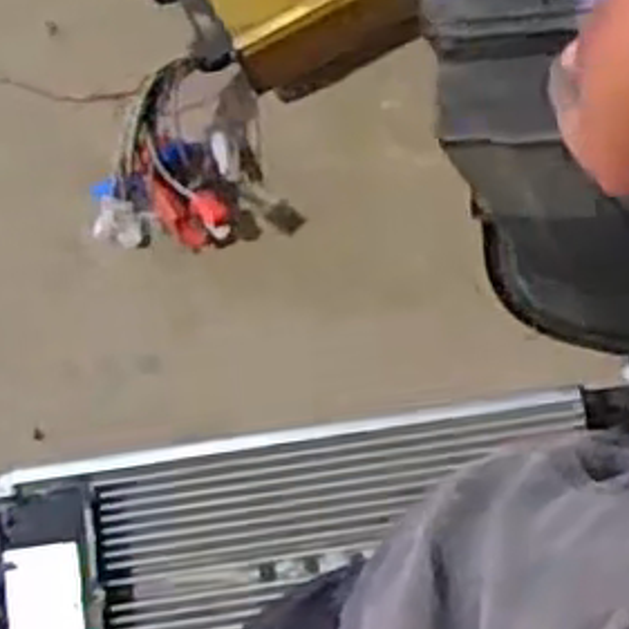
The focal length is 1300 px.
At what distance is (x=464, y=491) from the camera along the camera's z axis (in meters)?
0.569

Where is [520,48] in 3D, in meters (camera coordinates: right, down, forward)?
(0.082, -0.106, 0.509)

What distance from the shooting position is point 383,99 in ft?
2.657

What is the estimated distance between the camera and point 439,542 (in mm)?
547

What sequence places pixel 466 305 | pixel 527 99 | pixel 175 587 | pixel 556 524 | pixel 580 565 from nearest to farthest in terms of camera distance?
pixel 580 565 → pixel 556 524 → pixel 527 99 → pixel 175 587 → pixel 466 305

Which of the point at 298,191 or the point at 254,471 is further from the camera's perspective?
the point at 298,191

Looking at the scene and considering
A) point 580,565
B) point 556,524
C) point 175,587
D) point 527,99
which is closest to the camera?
point 580,565

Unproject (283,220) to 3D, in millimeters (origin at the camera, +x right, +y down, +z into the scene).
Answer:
(-19, -59, 809)

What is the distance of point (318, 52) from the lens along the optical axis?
78.6cm

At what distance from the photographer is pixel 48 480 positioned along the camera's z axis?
72.9 cm

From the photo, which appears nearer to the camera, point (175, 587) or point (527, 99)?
point (527, 99)

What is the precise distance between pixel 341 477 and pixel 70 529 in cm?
14.9

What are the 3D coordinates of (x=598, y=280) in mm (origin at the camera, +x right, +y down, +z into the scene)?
(170, -20, 767)

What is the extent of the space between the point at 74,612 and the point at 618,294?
1.168 feet

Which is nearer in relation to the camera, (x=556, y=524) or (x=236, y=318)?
(x=556, y=524)

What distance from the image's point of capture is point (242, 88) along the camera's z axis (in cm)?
82.5

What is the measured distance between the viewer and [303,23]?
758mm

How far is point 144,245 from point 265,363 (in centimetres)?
10.5

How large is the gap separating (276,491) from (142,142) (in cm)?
22.3

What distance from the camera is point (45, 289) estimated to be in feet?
2.613

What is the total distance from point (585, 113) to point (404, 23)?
0.371 m

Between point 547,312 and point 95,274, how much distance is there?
27.5cm

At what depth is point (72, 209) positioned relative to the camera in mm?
816
